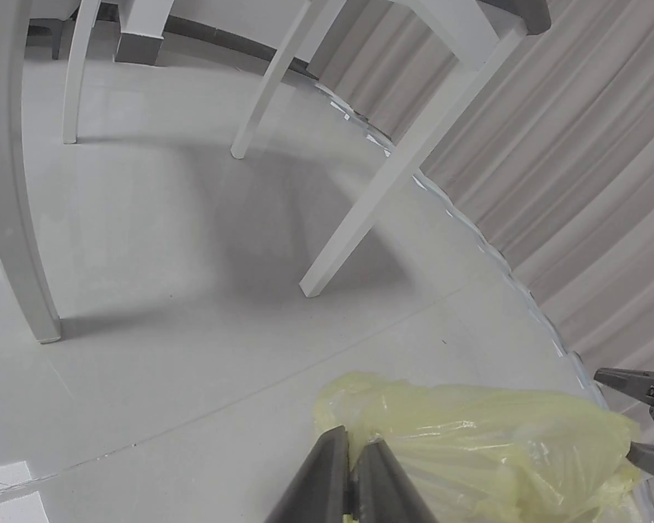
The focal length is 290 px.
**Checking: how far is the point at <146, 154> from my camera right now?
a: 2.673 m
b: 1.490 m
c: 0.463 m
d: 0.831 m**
c

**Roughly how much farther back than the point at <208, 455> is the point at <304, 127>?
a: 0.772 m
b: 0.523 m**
a

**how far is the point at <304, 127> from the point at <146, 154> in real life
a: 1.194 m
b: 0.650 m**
b

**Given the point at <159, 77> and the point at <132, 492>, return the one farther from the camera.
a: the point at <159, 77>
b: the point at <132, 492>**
a

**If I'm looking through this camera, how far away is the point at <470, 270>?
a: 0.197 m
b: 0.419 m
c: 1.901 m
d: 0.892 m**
d

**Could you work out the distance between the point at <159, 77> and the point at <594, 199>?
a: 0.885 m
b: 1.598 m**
b

